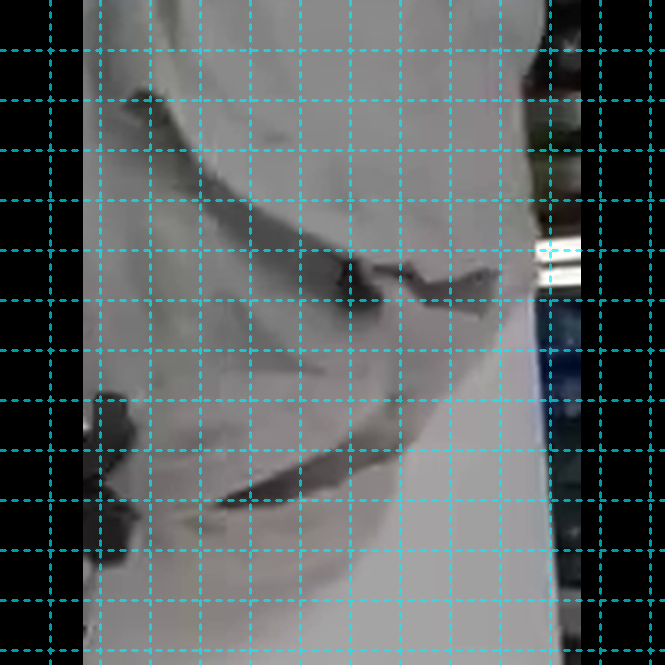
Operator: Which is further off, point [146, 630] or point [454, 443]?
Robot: point [454, 443]
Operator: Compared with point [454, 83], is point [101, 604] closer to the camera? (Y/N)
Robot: Y
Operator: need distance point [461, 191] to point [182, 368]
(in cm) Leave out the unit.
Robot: 17.2
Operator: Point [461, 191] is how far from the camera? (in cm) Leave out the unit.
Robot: 41.5
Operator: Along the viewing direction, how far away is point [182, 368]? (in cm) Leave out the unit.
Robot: 28.0
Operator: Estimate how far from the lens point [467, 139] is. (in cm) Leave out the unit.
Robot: 42.7
